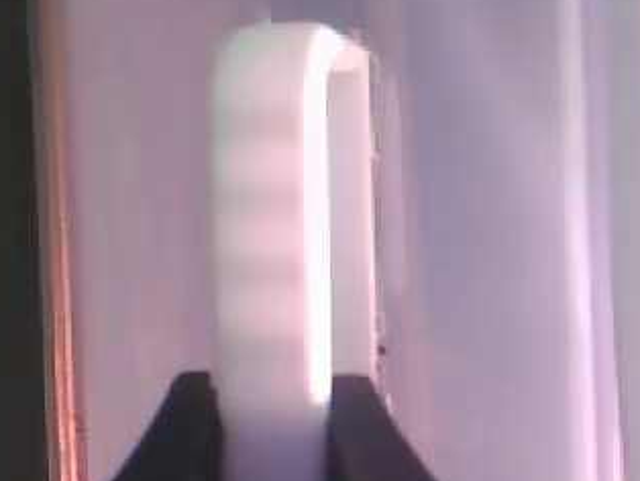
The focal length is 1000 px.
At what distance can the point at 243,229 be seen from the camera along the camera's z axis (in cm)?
10.4

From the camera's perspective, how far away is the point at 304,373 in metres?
0.103

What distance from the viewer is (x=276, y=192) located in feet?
0.341

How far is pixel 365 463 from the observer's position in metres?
0.095

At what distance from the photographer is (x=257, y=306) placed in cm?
10.4

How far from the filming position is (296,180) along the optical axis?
0.104 m

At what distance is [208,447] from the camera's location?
0.098 meters

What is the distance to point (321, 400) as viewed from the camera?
4.08 inches
